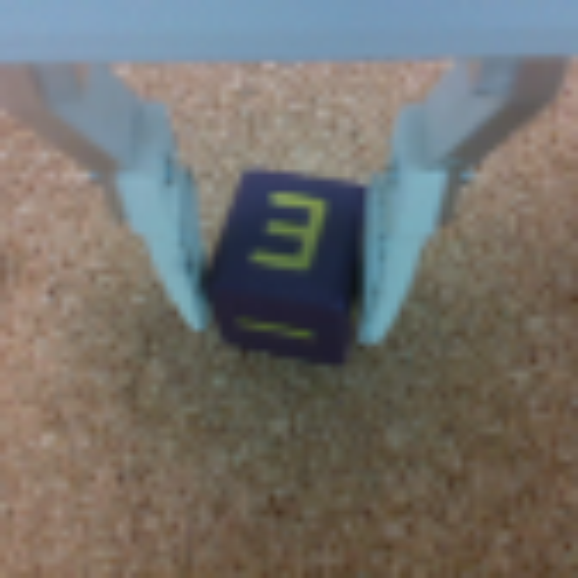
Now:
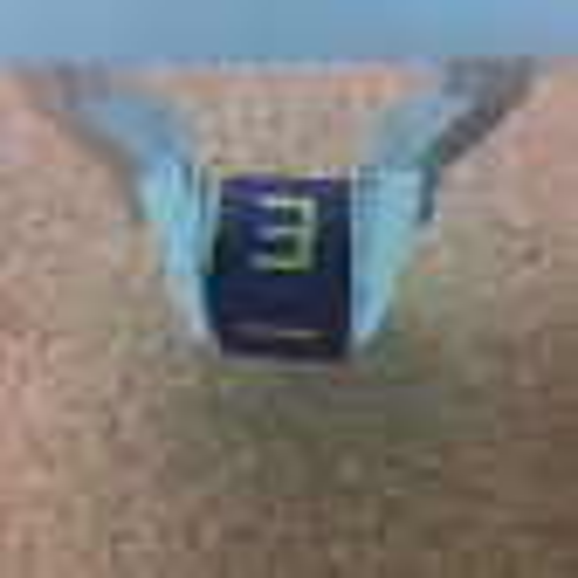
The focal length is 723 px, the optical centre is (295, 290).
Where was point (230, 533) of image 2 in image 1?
[264, 506]
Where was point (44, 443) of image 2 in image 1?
[57, 404]
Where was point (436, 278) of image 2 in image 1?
[493, 227]
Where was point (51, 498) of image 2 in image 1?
[65, 465]
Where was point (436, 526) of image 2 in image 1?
[498, 502]
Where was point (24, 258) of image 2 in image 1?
[33, 201]
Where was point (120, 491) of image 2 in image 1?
[141, 458]
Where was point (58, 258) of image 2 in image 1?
[71, 201]
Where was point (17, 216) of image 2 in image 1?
[25, 156]
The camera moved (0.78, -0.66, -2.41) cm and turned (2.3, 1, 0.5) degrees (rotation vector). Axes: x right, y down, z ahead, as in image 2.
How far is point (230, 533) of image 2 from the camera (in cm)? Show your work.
Same point in image 1: (264, 506)
Lens distortion: small
With the camera's turn undone = (264, 506) rotated by (-2.3, -1, -0.5) degrees = (253, 539)
Parallax in x = 253 − 230 = 23 px
Pixels from centre = 253 − 295 = -42 px
Depth = (focal length × move right − pixels from centre × move ahead) / parallax = (723 × 0.78 − (-42) × (-2.41)) / 23 = (563.94 − 101.22) / 23 = 462.72 / 23 = 20.1 cm
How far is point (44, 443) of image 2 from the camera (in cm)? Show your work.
Same point in image 1: (57, 404)
Lens distortion: small
With the camera's turn undone = (57, 404) rotated by (-2.3, -1, -0.5) degrees = (42, 437)
Parallax in y = 437 − 443 = -6 px, too small to triangulate
Depth ≈ 21.4 cm
